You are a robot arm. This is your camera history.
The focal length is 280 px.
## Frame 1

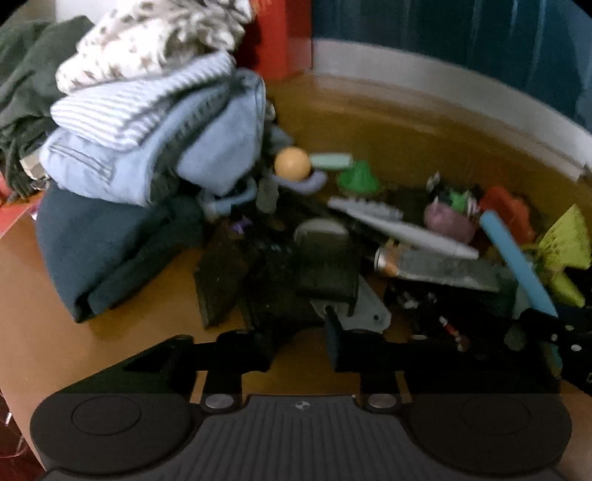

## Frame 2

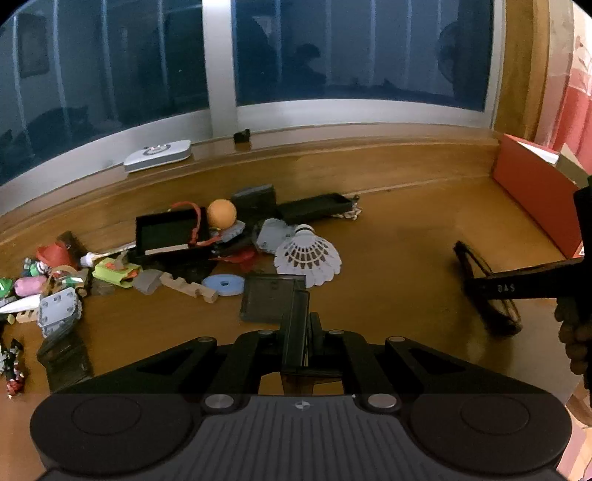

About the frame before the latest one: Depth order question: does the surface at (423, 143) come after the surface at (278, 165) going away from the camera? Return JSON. {"value": false}
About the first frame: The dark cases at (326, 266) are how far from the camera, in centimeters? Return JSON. {"value_cm": 20.0}
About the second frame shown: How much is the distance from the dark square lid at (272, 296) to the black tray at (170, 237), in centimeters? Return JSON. {"value_cm": 14.8}
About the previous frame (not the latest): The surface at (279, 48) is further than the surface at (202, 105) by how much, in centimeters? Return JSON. {"value_cm": 7.8}
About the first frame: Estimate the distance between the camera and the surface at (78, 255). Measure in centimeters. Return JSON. {"value_cm": 17.8}
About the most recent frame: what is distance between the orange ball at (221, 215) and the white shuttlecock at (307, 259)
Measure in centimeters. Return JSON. {"value_cm": 12.6}
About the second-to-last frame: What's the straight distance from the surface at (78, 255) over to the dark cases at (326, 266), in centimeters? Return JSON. {"value_cm": 20.7}
